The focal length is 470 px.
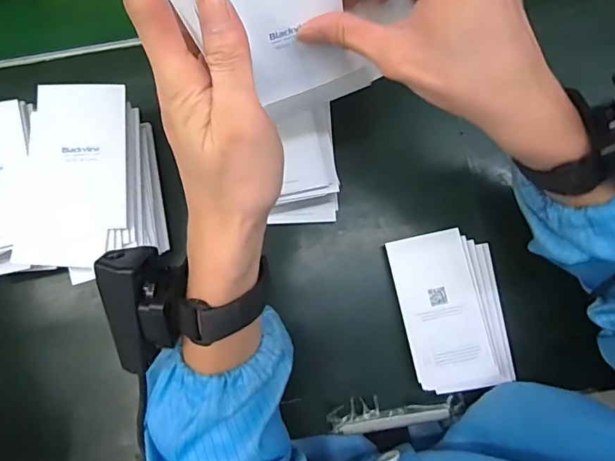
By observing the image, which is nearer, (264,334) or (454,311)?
(264,334)

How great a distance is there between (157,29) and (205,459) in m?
0.241

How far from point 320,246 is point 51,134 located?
245 mm

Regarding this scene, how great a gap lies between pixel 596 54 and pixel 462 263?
0.252m

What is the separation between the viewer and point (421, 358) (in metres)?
0.413

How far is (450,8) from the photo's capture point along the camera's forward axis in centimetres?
21.8

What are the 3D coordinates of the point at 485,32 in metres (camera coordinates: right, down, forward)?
(0.087, -0.096, 0.220)

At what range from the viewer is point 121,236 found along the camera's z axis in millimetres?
366

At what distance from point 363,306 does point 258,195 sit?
9.11 inches

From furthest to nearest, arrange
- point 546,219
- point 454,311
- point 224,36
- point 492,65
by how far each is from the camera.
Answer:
point 454,311, point 546,219, point 492,65, point 224,36

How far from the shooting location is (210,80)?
214mm

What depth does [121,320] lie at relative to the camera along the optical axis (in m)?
0.277

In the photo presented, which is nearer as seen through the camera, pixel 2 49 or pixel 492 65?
pixel 492 65

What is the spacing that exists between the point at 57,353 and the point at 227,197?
0.303 m

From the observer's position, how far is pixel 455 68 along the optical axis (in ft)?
0.760

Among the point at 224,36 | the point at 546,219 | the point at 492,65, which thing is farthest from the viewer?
the point at 546,219

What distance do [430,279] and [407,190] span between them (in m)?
0.089

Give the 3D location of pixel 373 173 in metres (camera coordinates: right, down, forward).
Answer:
(0.063, -0.056, 0.451)

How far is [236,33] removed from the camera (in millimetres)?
206

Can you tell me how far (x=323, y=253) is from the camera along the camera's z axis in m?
0.438

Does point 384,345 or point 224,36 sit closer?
point 224,36

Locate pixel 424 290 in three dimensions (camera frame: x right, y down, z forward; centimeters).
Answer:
(10.2, 5.1, 41.8)

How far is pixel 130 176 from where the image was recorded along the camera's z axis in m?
0.372
